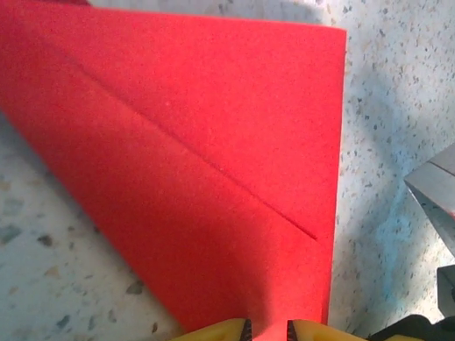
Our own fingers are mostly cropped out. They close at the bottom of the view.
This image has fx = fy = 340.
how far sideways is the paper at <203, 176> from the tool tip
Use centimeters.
1.4 centimeters to the left
